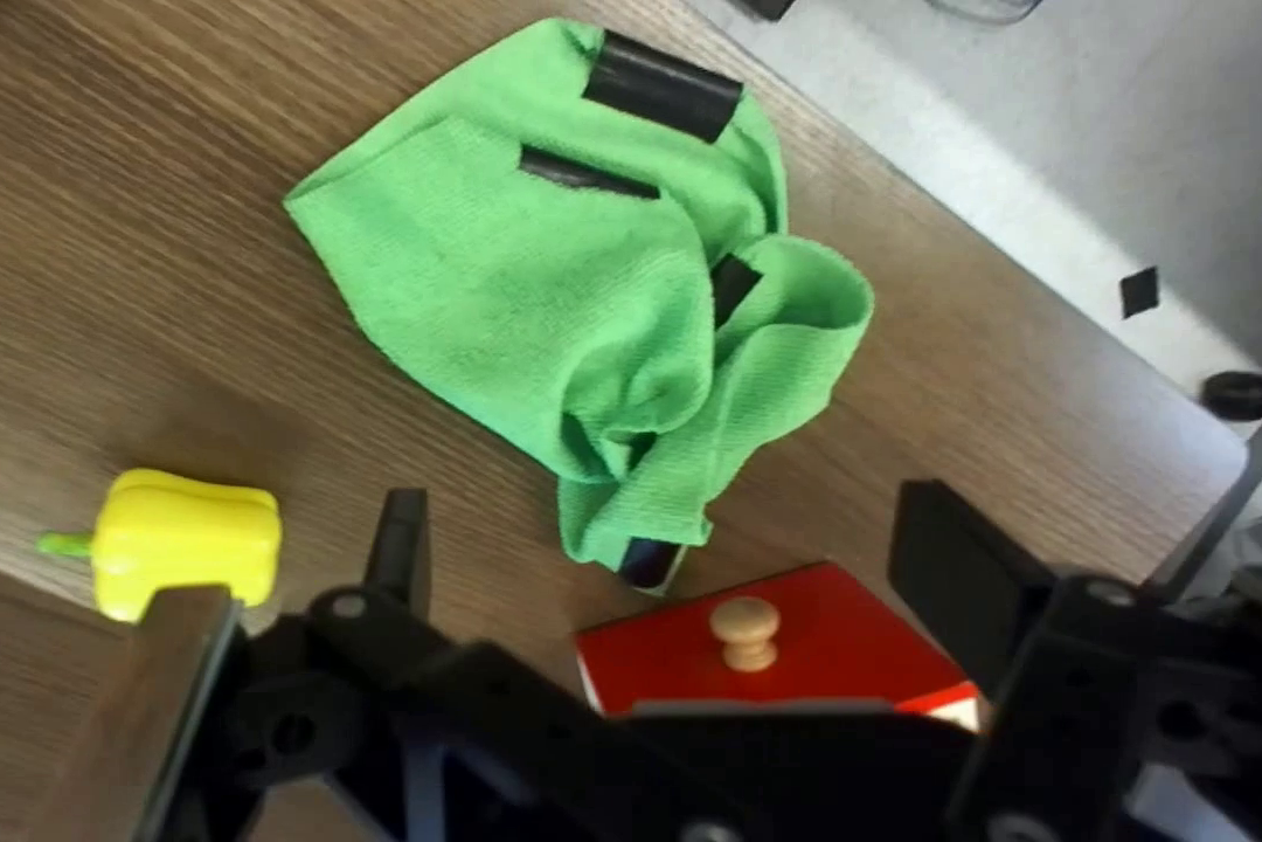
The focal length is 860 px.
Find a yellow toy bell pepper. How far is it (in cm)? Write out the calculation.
Location: (185, 530)
Opposite edges: (92, 537), (275, 570)
Apparent span = √((275 - 92)² + (570 - 537)²) = 186 px
Real span ≈ 5.8 cm
Depth = focal length · real span / apparent span = 860 · 5.8 / 186 = 26.8 cm
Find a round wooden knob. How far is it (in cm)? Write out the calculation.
Location: (746, 618)
Opposite edges: (740, 670), (747, 598)
Apparent span = √((747 - 740)² + (670 - 598)²) = 72 px
Real span ≈ 2.6 cm
Depth = focal length · real span / apparent span = 860 · 2.6 / 72 = 31.1 cm
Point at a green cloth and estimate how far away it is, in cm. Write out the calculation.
Location: (522, 282)
Opposite edges: (434, 81), (766, 441)
Apparent span = √((766 - 434)² + (441 - 81)²) = 490 px
Real span ≈ 16.7 cm
Depth = focal length · real span / apparent span = 860 · 16.7 / 490 = 29.3 cm
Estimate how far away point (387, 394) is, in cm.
31.2
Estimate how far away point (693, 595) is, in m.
0.363
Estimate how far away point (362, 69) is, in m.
0.274
